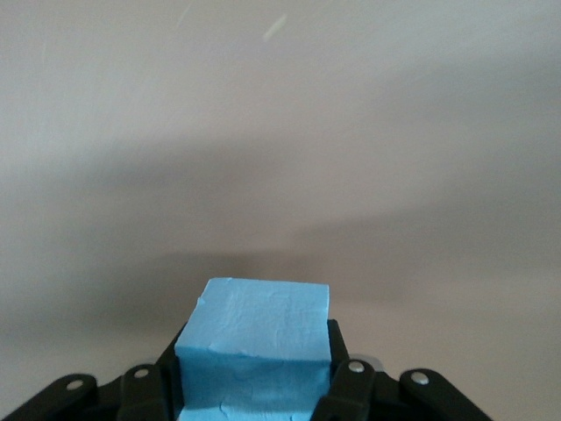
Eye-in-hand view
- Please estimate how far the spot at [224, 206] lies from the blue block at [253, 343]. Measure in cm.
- 13.7 cm
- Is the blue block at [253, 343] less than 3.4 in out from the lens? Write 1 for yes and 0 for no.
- 0
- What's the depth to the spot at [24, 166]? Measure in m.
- 0.240 m
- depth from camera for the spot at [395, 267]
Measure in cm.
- 26.0 cm
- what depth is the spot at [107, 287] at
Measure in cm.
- 26.9 cm
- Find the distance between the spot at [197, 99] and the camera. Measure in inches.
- 8.9 in
